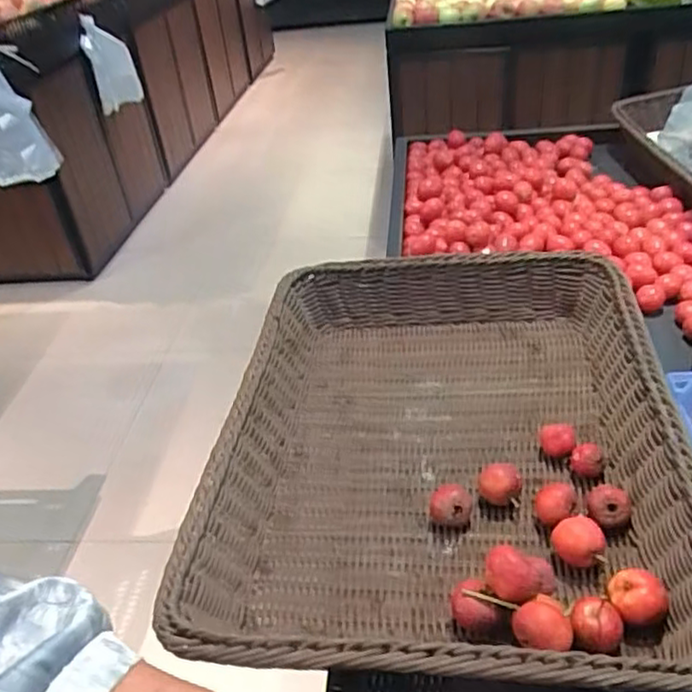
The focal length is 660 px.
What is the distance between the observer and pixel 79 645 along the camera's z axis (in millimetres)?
327

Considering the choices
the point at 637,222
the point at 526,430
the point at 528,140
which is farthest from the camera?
the point at 528,140

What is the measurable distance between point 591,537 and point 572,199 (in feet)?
2.763

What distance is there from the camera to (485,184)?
1.248m

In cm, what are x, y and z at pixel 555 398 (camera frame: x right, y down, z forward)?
(21.5, 5.4, 67.3)

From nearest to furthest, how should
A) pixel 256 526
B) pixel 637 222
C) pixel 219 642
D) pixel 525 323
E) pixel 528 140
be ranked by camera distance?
pixel 219 642, pixel 256 526, pixel 525 323, pixel 637 222, pixel 528 140

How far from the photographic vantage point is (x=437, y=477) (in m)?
0.593

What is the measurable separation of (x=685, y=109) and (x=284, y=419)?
109.5cm

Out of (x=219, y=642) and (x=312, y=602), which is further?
(x=312, y=602)

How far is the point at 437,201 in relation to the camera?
1.176m

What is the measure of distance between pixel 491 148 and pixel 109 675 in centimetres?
143.3

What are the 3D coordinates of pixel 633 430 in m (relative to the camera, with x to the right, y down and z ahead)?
(0.249, 0.073, 0.570)

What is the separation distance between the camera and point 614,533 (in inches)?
20.46

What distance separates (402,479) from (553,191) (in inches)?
31.99

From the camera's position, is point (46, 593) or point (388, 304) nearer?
point (46, 593)

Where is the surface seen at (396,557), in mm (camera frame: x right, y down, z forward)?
(40, 168, 522)

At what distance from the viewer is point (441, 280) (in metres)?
0.788

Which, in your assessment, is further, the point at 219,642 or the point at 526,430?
the point at 526,430

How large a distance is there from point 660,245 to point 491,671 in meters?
0.836

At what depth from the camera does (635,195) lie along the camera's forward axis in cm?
118.2

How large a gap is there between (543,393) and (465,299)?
162 mm

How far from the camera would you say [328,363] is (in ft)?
2.500

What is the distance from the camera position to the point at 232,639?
0.387 metres
